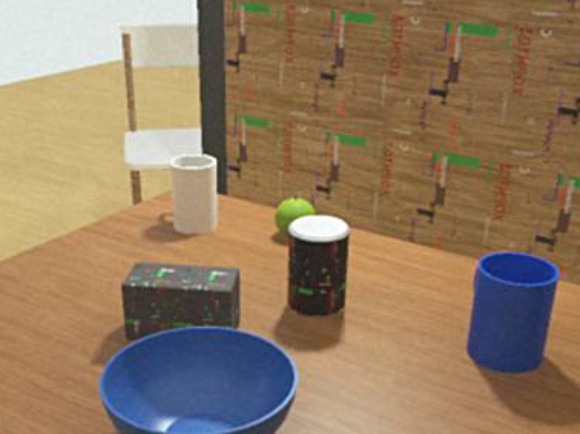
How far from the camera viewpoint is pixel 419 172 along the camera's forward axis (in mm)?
1313

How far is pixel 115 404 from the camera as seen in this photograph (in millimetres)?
718

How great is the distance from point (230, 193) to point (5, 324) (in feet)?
2.24

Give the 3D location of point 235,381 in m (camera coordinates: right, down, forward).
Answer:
(-0.056, 0.168, 0.786)

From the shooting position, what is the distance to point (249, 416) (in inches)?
29.83

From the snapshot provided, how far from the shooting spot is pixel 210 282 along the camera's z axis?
2.911ft

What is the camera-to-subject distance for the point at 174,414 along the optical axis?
2.499ft

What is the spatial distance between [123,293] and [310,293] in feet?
0.74

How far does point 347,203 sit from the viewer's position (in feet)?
4.62

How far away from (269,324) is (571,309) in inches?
15.30

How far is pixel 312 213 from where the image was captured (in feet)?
3.87

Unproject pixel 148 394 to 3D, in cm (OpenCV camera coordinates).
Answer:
(-14.1, 17.7, 76.2)

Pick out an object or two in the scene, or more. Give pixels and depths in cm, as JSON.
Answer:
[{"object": "bowl", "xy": [198, 394], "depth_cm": 78.3}, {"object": "can", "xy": [318, 266], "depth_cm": 93.4}, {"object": "mug", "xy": [511, 312], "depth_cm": 83.0}]

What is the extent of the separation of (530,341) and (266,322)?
1.012 feet

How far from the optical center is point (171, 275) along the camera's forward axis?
90.4 centimetres
